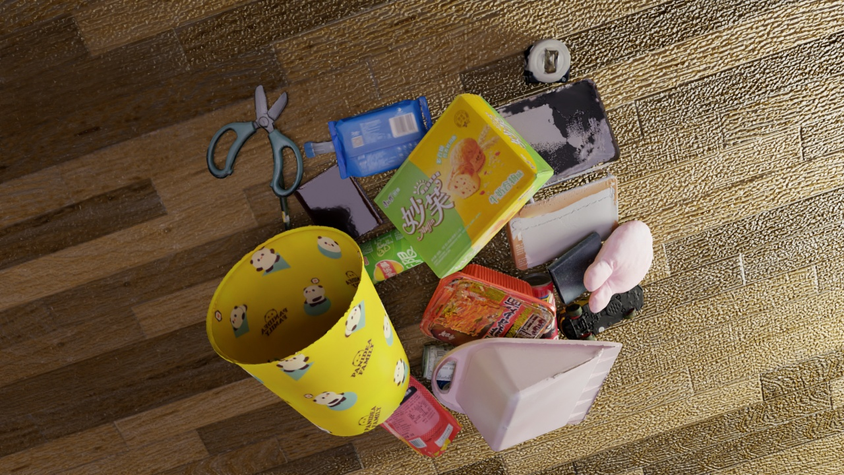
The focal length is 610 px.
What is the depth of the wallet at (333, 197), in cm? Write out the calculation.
Edge pixels: (317, 175), (359, 237)
Real size ≈ 11.9 cm
Size in pixels = √((359 − 317)² + (237 − 175)²) = 75 px
Distance = focal length × real size / size in pixels = 610 × 11.9 / 75 = 96.8 cm
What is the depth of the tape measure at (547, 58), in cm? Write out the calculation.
Edge pixels: (524, 61), (570, 61)
Real size ≈ 6.9 cm
Size in pixels = 570 − 524 = 46 px
Distance = focal length × real size / size in pixels = 610 × 6.9 / 46 = 91.5 cm
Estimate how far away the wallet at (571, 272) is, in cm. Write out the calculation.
Edge pixels: (552, 280), (601, 241)
Real size ≈ 10.2 cm
Size in pixels = √((601 − 552)² + (280 − 241)²) = 63 px
Distance = focal length × real size / size in pixels = 610 × 10.2 / 63 = 98.8 cm
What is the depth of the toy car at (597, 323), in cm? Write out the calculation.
Edge pixels: (558, 322), (643, 304)
Real size ≈ 14.8 cm
Size in pixels = √((643 − 558)² + (322 − 304)²) = 87 px
Distance = focal length × real size / size in pixels = 610 × 14.8 / 87 = 103.8 cm
